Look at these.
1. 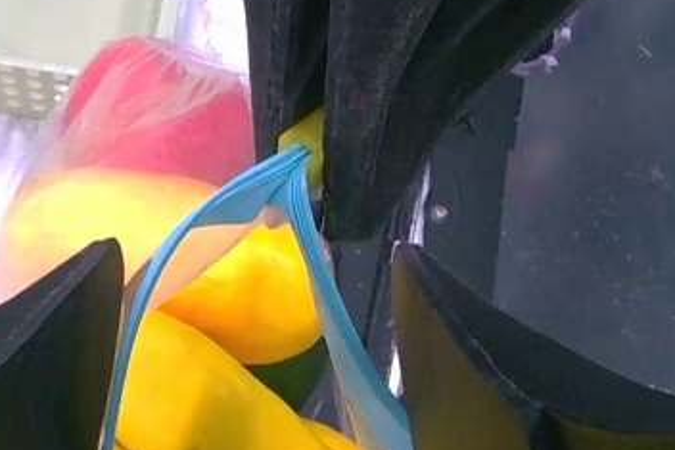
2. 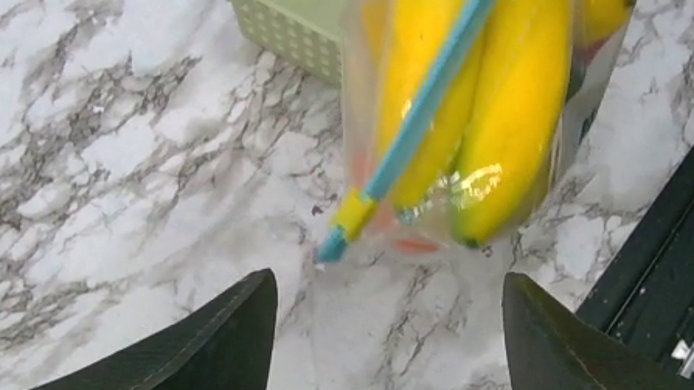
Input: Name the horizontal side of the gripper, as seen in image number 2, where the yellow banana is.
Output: Right
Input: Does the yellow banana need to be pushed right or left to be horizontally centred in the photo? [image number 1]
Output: Right
